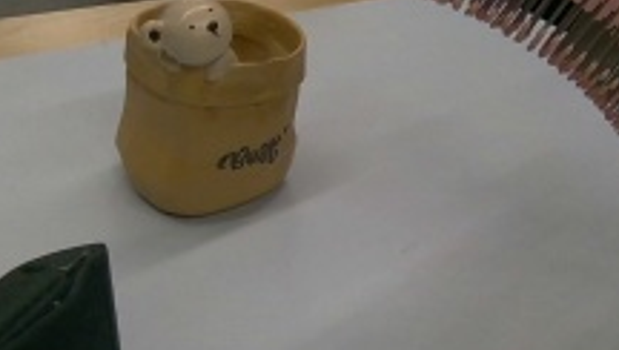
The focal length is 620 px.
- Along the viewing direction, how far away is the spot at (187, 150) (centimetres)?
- around 27.2 centimeters
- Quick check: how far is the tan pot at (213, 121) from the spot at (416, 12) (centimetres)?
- around 35.0 centimeters
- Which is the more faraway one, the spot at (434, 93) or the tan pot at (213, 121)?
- the spot at (434, 93)
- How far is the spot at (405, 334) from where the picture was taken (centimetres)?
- around 25.8 centimeters
